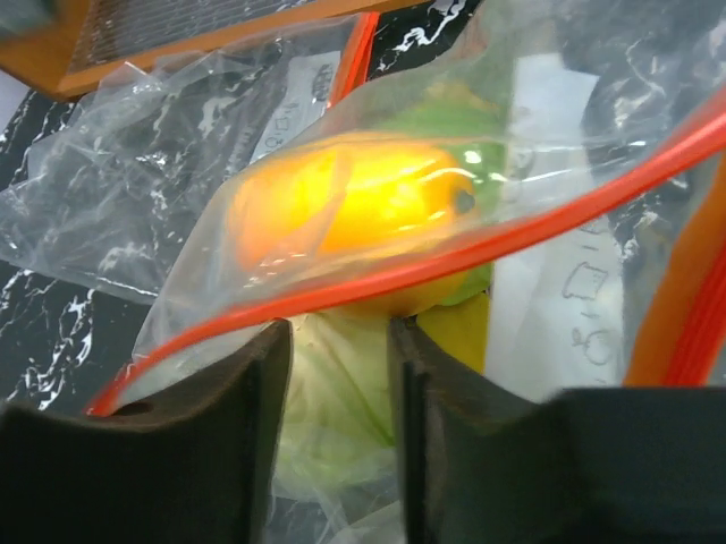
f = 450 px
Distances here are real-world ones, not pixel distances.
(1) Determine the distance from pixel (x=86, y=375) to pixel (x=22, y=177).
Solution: Approx. 23.7 centimetres
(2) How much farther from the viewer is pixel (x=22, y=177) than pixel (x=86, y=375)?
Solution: Approx. 9.2 centimetres
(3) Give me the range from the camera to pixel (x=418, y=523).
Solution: Approx. 9.0 centimetres
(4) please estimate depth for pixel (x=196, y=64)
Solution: Approx. 35.3 centimetres
